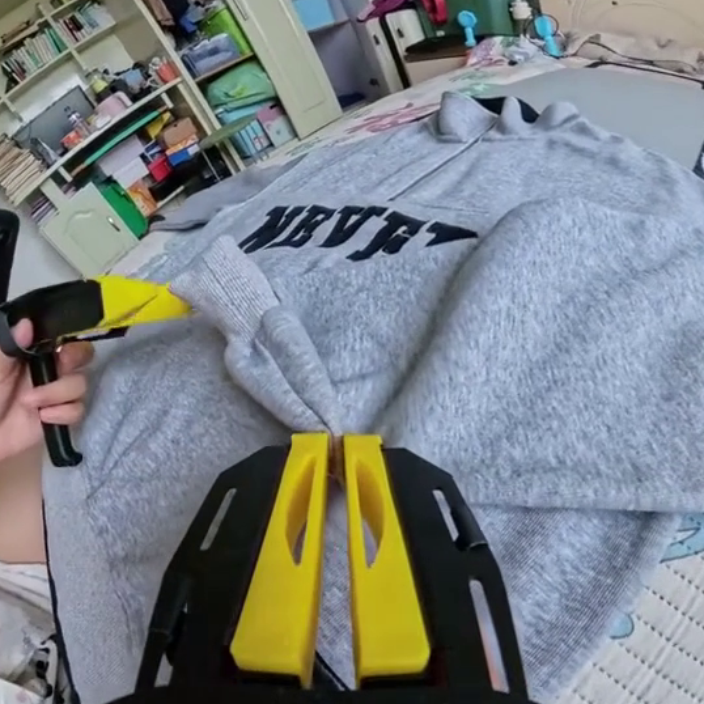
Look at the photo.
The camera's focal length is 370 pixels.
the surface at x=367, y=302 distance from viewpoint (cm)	24.8
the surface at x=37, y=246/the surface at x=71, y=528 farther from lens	surface at x=37, y=246
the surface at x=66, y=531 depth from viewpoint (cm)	20.7
